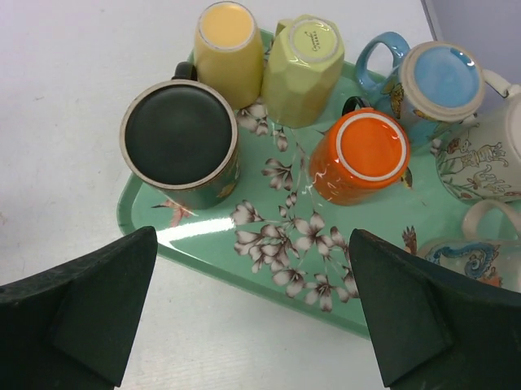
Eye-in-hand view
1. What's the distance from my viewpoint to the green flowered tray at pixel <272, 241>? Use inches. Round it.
The camera is 15 in from the green flowered tray at pixel <272, 241>.
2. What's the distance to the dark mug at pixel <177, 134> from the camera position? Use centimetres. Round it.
The depth is 28 cm.
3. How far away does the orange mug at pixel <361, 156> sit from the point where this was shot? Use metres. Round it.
0.31 m from the camera.
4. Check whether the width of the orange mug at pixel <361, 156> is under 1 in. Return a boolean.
False
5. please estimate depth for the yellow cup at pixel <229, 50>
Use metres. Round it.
Looks like 0.30 m.
